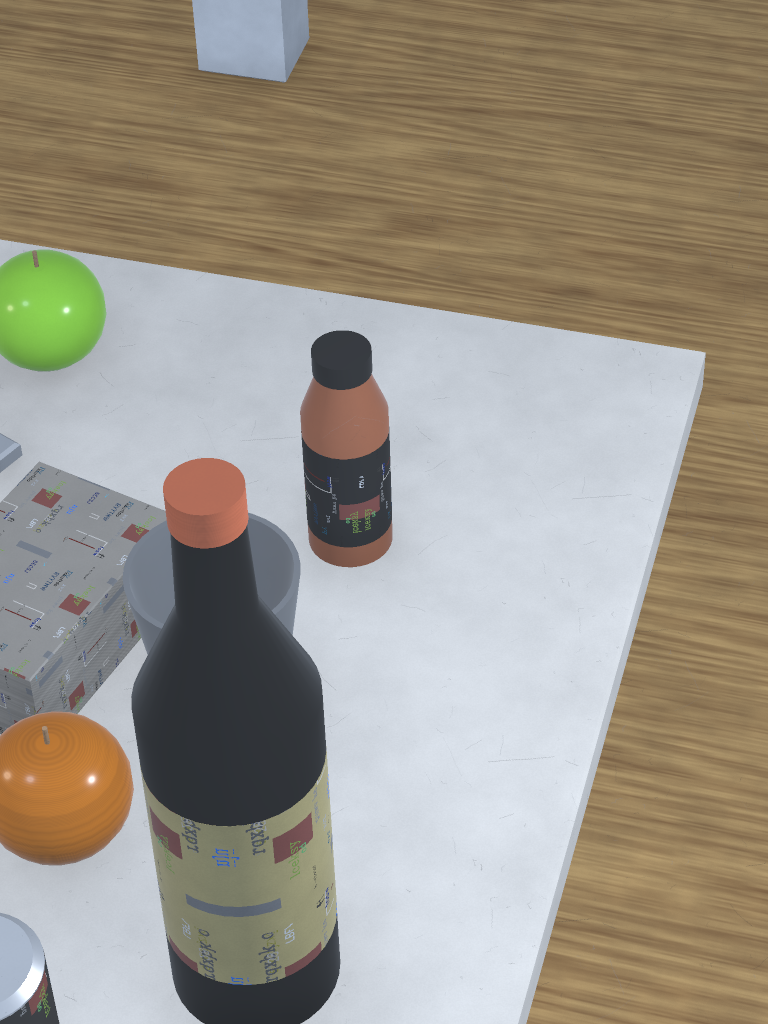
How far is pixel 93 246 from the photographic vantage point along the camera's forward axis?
2674 mm

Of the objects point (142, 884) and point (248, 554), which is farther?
point (142, 884)

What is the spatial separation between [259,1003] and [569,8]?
2.14 metres

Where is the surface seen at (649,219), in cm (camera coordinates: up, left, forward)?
(32.7, -29.7, 268.3)

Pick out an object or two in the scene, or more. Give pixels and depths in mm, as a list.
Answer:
- box [64, 590]: 1176 mm

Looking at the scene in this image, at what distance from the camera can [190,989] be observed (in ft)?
3.44

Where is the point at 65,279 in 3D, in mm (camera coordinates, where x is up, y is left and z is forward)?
(130, 178, 1338)

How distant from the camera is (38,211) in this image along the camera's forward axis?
2722mm

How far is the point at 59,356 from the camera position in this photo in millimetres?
1345

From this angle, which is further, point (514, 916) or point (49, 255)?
point (49, 255)

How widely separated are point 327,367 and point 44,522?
167mm

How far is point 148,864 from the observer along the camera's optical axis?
3.690 ft

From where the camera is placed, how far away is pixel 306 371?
137.0cm

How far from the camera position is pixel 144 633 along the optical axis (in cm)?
112.7

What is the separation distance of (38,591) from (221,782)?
27.5 cm

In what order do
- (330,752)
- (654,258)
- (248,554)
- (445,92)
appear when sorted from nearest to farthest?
(248,554) < (330,752) < (654,258) < (445,92)

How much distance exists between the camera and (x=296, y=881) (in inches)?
39.00

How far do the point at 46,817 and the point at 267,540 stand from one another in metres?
0.17
